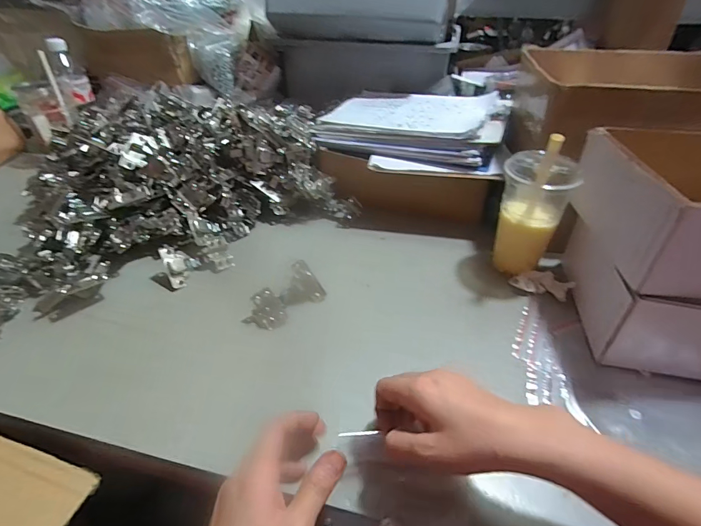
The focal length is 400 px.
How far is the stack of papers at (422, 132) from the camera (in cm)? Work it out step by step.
Edge pixels: (310, 132), (504, 129)
Actual size ≈ 35.3 cm
Size in the image = √((504 − 310)² + (132 − 129)²) = 194 px
Depth = focal length × actual size / size in the image = 400 × 35.3 / 194 = 72.8 cm
